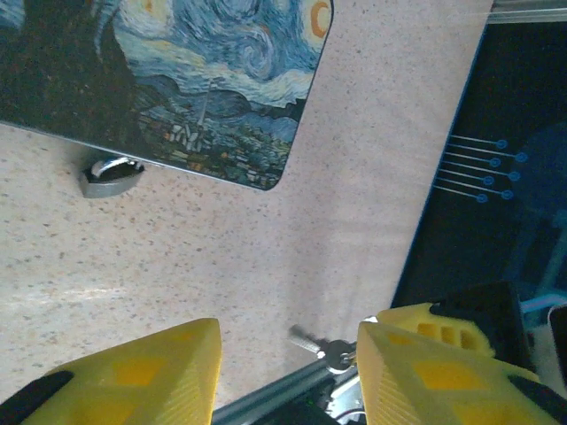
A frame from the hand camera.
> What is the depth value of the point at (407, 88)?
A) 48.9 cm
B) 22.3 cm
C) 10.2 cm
A
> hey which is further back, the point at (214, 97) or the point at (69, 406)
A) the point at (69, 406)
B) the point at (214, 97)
B
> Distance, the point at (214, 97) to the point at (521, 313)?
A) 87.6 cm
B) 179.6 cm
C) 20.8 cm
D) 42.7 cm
C
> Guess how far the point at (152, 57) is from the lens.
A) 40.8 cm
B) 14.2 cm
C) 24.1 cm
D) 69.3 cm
B
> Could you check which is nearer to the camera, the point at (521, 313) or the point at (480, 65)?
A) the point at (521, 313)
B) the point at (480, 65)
A
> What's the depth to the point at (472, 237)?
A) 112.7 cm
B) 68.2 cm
B
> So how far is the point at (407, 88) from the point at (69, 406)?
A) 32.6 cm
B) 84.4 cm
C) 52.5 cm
C
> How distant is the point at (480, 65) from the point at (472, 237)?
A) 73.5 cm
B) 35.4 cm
B
